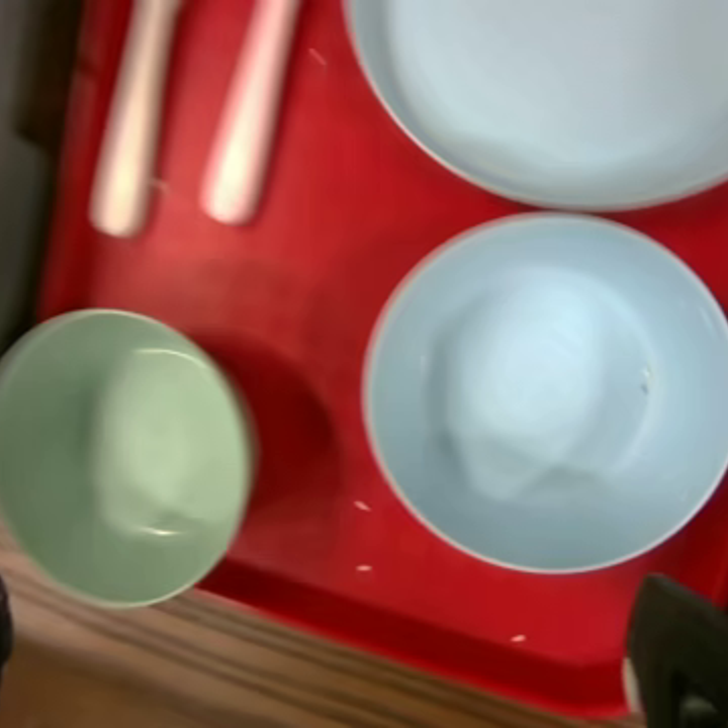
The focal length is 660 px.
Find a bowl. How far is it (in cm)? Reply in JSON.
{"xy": [555, 362], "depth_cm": 25.8}
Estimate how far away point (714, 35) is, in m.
0.238
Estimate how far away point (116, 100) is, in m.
0.295
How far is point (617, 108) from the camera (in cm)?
24.8
